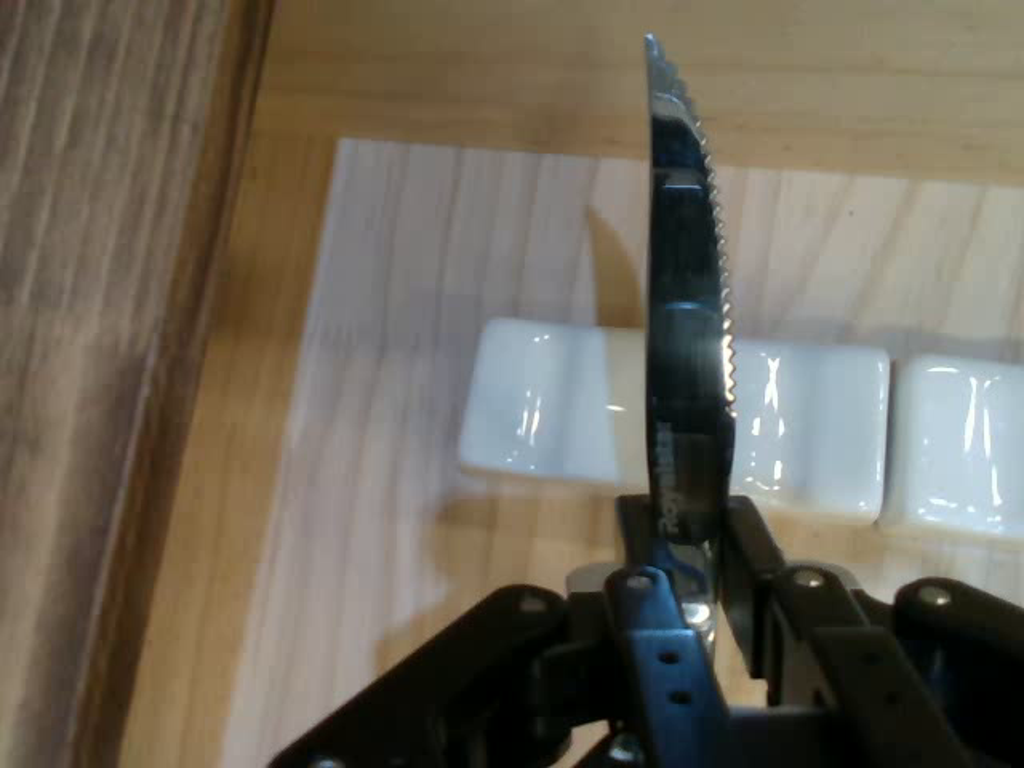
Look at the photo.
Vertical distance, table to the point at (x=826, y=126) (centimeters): 3.0
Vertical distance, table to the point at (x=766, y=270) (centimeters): 0.0
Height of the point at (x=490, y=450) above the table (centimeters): 2.0
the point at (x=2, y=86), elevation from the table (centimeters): 11.0
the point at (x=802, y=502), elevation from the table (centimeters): 1.8
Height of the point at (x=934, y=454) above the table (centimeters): 1.8
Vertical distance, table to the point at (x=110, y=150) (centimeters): 11.0
